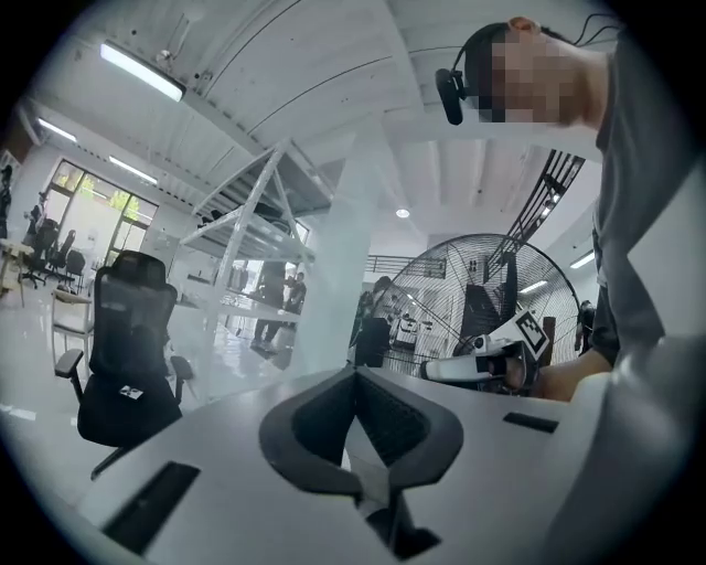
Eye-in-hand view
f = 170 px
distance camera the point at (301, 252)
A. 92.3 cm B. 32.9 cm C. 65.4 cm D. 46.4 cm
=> A.
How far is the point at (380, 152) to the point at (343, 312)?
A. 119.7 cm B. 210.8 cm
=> A.
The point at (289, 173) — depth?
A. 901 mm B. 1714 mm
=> A.
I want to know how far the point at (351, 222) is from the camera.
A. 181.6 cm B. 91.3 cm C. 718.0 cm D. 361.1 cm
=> B.
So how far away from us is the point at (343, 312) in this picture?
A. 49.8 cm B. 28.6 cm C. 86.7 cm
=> C.
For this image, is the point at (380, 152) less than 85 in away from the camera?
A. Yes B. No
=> A.
